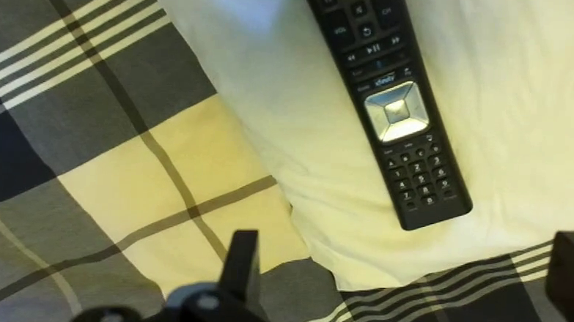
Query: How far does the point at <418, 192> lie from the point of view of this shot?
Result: It's roughly 34.9cm from the lens.
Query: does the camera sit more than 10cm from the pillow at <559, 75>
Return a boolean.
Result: True
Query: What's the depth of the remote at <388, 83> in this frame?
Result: I'd say 31.7cm.
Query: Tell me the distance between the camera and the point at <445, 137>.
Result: 33.4cm from the camera.
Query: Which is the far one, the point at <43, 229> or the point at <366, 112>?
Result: The farther one is the point at <43, 229>.
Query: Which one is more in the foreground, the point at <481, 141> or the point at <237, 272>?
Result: The point at <237, 272> is in front.
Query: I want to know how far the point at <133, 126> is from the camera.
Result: 42.3cm from the camera.
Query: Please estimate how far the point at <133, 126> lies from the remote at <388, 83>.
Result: 20.9cm or so.
